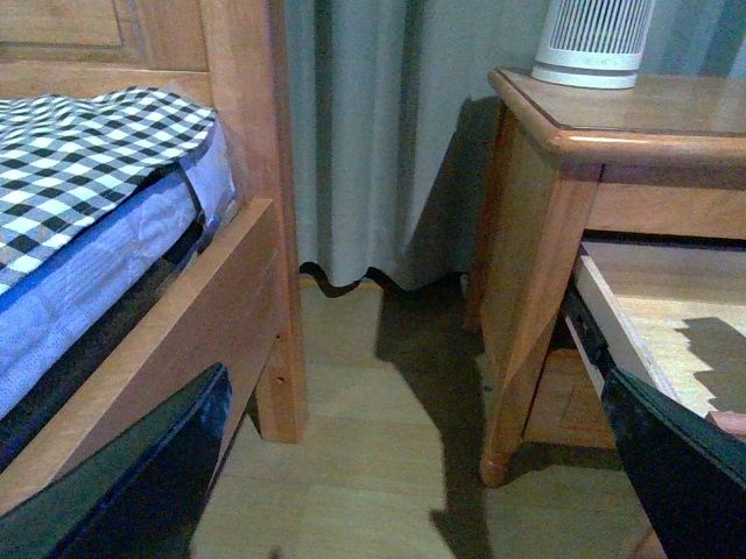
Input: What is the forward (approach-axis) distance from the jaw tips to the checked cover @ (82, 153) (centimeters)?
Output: Roughly 21.1cm ahead of the tips.
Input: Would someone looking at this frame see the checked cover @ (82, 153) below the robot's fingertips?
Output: No.
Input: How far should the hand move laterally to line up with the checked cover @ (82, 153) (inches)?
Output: 7.4in left, more or less.
